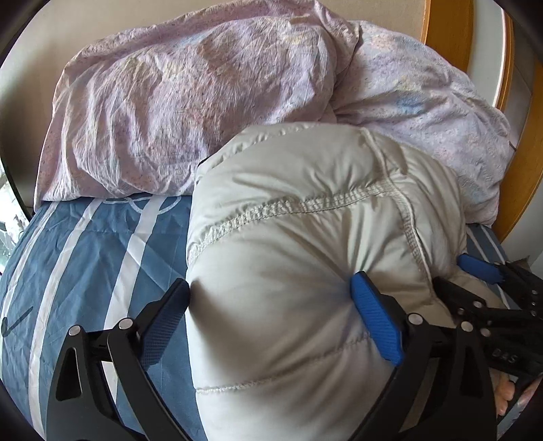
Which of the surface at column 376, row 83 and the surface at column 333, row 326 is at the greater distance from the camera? The surface at column 376, row 83
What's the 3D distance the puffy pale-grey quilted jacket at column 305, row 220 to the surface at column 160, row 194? 0.249 metres
